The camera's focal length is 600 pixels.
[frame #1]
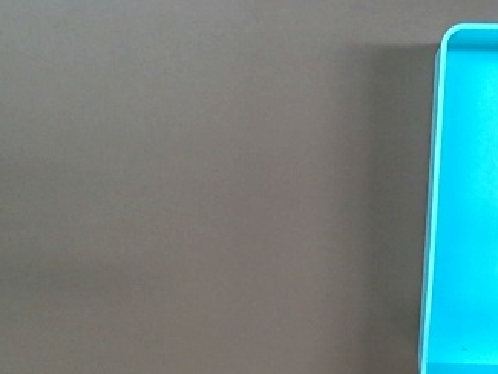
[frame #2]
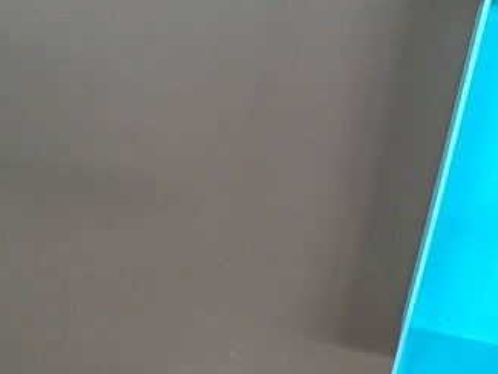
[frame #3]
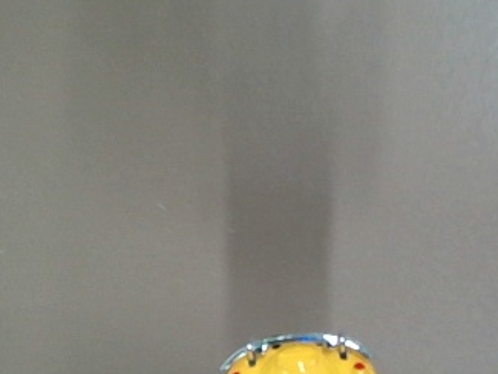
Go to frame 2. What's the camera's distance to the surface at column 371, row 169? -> approximately 521 mm
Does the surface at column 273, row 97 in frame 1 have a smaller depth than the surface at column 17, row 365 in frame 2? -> yes
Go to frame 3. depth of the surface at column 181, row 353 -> approximately 299 mm
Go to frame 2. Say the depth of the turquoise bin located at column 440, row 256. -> approximately 524 mm
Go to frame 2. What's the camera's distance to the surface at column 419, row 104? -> approximately 497 mm
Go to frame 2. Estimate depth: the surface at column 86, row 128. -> approximately 574 mm
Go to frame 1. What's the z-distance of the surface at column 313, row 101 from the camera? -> approximately 528 mm
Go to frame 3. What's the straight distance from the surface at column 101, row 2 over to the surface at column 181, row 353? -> approximately 177 mm
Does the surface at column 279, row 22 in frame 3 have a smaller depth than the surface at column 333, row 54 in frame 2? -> yes
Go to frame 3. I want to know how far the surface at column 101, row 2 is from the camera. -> approximately 315 mm
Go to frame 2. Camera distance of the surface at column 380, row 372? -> approximately 572 mm
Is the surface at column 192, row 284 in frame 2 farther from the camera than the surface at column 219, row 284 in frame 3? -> yes
